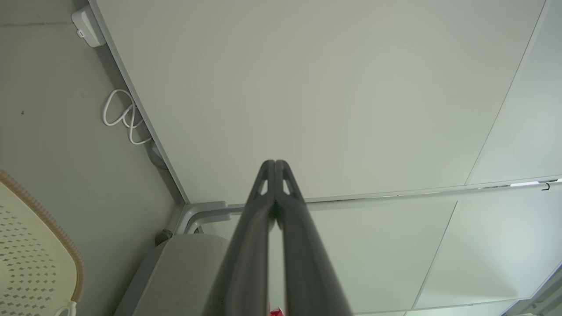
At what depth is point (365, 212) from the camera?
945 millimetres

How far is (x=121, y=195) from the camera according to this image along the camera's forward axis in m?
0.677

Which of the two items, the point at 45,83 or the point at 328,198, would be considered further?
the point at 328,198

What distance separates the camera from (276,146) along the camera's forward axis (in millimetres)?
788

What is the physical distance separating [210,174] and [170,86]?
0.358 m

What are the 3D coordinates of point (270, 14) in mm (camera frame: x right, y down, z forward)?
(-27, -360, 564)

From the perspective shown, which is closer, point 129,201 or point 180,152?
point 129,201

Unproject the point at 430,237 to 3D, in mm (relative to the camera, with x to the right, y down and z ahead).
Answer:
(736, 430, 1033)

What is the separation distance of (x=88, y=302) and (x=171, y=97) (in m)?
0.604

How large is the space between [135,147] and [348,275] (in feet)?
4.143

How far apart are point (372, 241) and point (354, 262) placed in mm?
192

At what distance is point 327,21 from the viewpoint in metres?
0.575

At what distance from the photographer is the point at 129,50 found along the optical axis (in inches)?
23.93

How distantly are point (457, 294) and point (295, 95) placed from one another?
175.1 centimetres

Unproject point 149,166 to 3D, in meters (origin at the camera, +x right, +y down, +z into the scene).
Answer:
(-0.507, 0.065, 0.825)

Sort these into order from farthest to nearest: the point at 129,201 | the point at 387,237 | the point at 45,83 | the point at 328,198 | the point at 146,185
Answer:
the point at 387,237, the point at 328,198, the point at 146,185, the point at 129,201, the point at 45,83

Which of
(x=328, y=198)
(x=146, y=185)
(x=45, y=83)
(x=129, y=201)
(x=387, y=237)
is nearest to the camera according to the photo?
(x=45, y=83)

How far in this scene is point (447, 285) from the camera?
130.1 centimetres

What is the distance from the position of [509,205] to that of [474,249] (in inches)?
13.01

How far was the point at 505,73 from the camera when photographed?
637 mm

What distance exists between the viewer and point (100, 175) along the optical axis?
60.6cm

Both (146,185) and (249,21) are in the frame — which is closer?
(249,21)

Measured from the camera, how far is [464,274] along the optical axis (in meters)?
1.223
